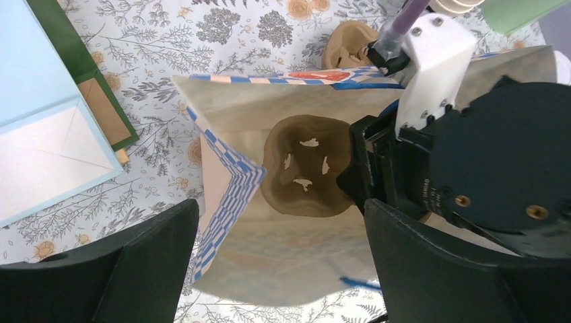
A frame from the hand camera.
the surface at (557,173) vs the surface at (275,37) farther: The surface at (275,37).
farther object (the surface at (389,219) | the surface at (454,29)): The surface at (454,29).
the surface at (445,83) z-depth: 7.2 inches.
